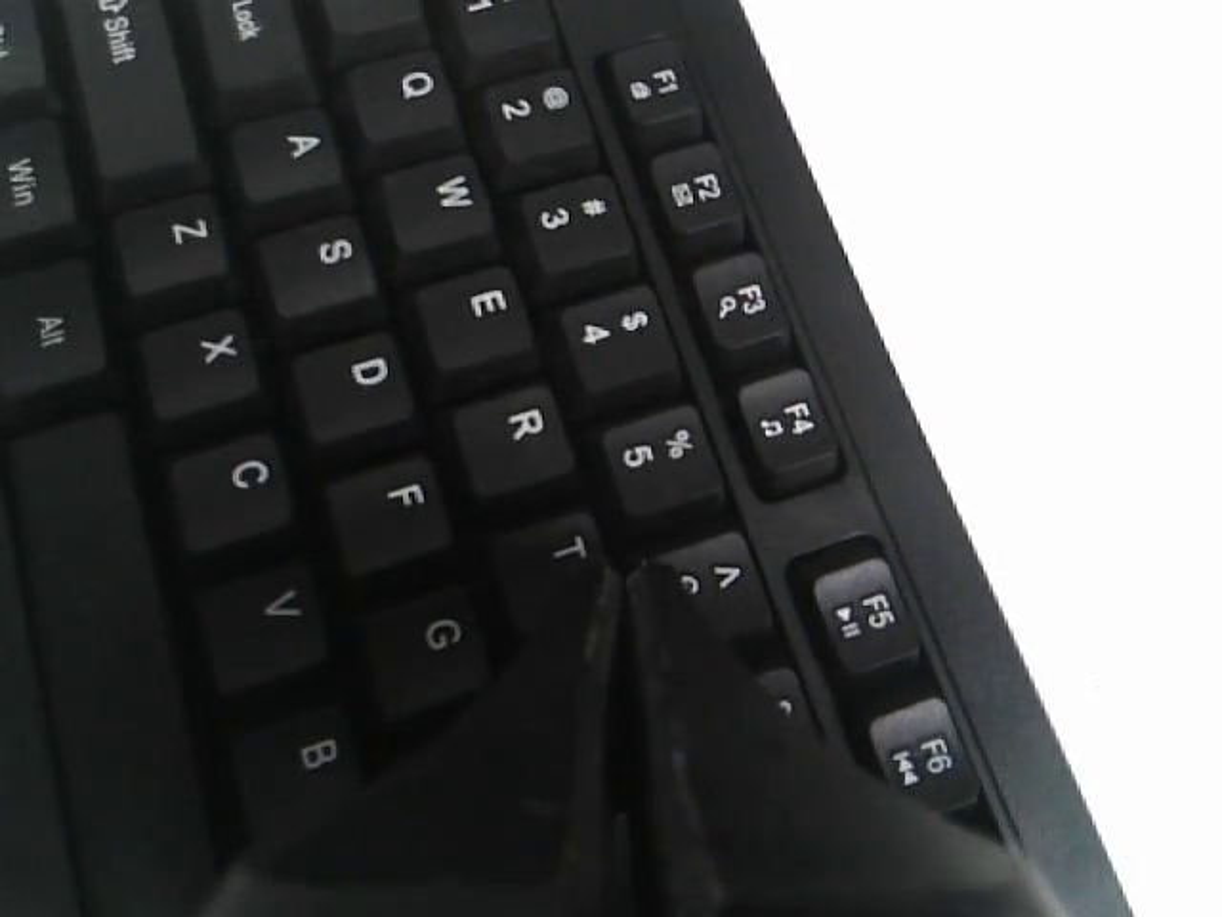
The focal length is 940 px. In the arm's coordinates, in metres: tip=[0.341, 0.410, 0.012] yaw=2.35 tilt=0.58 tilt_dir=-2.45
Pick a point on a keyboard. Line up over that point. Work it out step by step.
Keyboard: at (417, 314)
Where the gripper would land: (617, 682)
Error right in the image ≈ -0.030 m
Error up in the image ≈ 0.051 m
Image right, in the arm's axes = (cos(yaw), sin(yaw)) = (cos(2.35), sin(2.35)) = (-0.703, 0.711)
Image up, in the arm's axes = (-sin(yaw), cos(yaw)) = (-0.711, -0.703)
Move = error right * image right + error up * image up = -0.030 * (-0.703, 0.711) + 0.051 * (-0.711, -0.703) = (-0.015, -0.057) m
Target = tip + move = (0.341, 0.410) + (-0.015, -0.057) = (0.326, 0.353) m
Distance to move = sqrt((-0.015)^2 + (-0.057)^2) = 0.059 m
Lined up before the move (within 0.02 m)? 0.059 >= 0.02, so no
